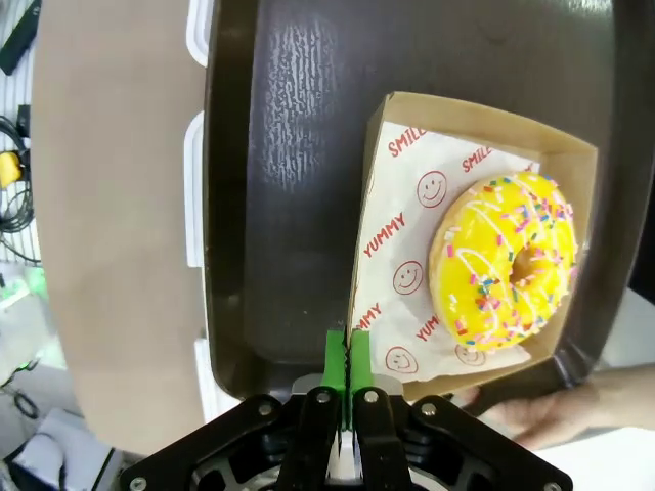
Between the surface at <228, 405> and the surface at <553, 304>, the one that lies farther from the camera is the surface at <228, 405>.
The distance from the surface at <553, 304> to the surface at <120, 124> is 44.9 centimetres.
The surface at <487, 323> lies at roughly 15.3 centimetres from the camera.
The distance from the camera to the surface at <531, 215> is 14.6 centimetres.
